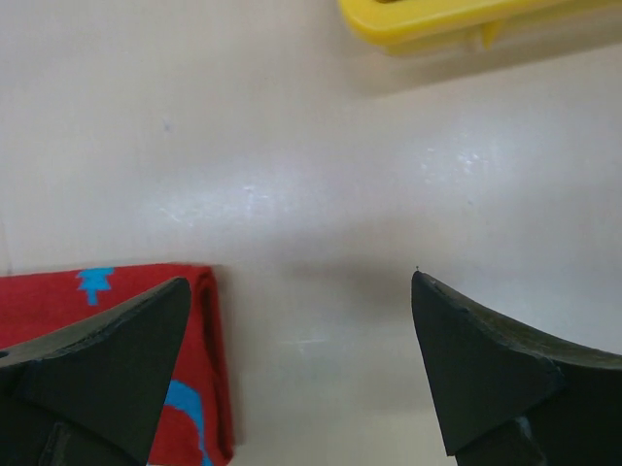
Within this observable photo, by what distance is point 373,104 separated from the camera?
214 millimetres

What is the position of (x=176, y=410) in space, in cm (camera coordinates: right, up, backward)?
(-7.9, -10.3, -22.1)

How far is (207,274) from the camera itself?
8.72 inches

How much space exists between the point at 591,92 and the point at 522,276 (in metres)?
0.10

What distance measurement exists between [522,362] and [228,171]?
193 millimetres

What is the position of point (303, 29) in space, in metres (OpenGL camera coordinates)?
(-0.005, 0.116, -0.219)

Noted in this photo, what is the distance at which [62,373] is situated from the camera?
0.07m

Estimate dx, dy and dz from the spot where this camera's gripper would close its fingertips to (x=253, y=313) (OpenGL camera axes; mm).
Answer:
(-30, -29, -82)

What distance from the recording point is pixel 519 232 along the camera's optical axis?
0.20 metres

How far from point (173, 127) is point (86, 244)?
0.10m

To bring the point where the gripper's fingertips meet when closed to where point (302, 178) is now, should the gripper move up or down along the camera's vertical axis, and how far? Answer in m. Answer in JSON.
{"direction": "up", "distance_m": 0.051}

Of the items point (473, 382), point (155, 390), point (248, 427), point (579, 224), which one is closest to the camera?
point (473, 382)

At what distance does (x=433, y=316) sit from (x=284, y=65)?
16.7 cm

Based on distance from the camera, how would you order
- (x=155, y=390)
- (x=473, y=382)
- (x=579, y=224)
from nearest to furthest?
(x=473, y=382), (x=155, y=390), (x=579, y=224)

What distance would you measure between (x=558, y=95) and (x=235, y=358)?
0.23 metres

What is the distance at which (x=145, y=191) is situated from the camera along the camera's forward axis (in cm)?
24.2

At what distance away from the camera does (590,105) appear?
194 millimetres

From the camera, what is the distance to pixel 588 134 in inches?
7.66

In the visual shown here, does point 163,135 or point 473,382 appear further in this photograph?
point 163,135

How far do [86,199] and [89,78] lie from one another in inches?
3.10

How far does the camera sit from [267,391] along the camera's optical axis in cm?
23.0

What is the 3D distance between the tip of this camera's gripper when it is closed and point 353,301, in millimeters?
79

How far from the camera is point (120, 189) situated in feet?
0.81

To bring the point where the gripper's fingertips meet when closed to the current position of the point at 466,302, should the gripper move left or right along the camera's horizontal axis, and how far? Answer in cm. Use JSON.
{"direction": "right", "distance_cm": 5.0}

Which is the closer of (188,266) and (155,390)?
(155,390)

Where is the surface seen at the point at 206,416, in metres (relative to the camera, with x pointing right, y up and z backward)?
(-0.060, -0.103, -0.215)
